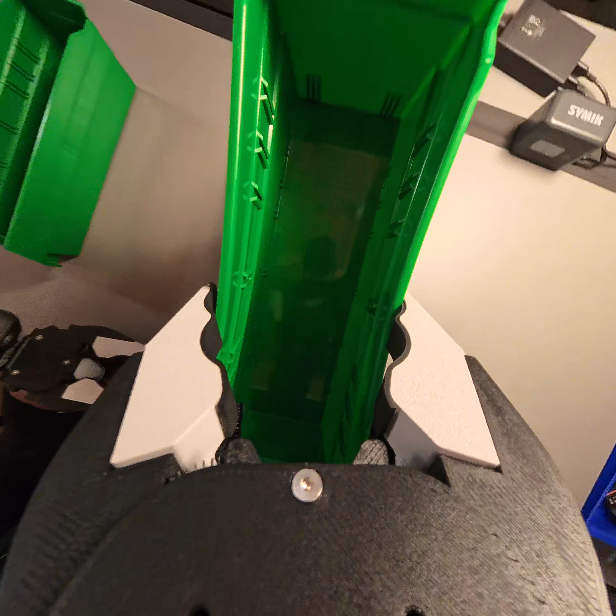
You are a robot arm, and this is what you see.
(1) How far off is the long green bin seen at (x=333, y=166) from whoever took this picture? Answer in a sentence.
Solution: From the look of it, the long green bin seen at (x=333, y=166) is 19.1 centimetres from the camera.
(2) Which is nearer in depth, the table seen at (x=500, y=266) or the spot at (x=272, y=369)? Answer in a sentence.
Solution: In this photo, of the table seen at (x=500, y=266) and the spot at (x=272, y=369), the one closer to the camera is the spot at (x=272, y=369).
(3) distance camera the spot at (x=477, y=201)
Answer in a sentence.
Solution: From the lens, the spot at (x=477, y=201) is about 35.9 centimetres away.
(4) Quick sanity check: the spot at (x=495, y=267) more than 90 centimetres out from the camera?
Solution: nope
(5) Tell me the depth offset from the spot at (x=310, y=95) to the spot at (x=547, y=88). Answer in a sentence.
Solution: The depth offset of the spot at (x=547, y=88) relative to the spot at (x=310, y=95) is 15.8 centimetres.
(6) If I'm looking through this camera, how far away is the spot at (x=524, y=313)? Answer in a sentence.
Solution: From the lens, the spot at (x=524, y=313) is about 36.1 centimetres away.
